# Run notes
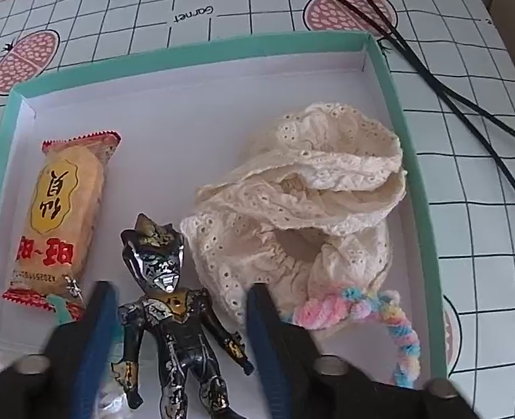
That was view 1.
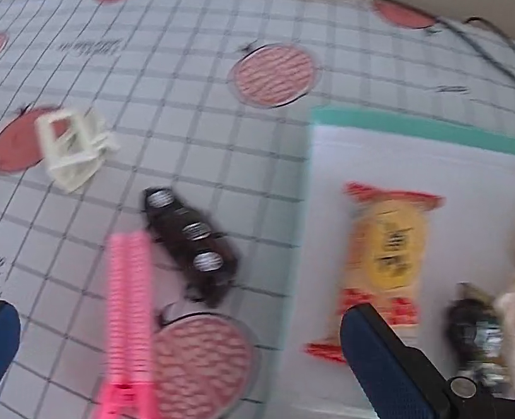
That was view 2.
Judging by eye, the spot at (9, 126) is two hundred sixty-nine millimetres from the camera.
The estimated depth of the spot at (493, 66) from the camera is two hundred eighty-eight millimetres.
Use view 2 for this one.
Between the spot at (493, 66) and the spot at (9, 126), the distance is four hundred twenty-eight millimetres.
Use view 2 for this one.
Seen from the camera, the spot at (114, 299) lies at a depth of one hundred eighty-five millimetres.
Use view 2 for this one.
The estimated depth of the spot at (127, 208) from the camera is two hundred thirty-four millimetres.
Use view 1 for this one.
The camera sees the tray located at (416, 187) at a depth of one hundred seventy-one millimetres.
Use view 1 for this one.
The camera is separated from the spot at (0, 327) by one hundred eighty-one millimetres.
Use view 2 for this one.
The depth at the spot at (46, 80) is two hundred ninety-two millimetres.
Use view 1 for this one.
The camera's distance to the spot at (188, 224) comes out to one hundred seventy millimetres.
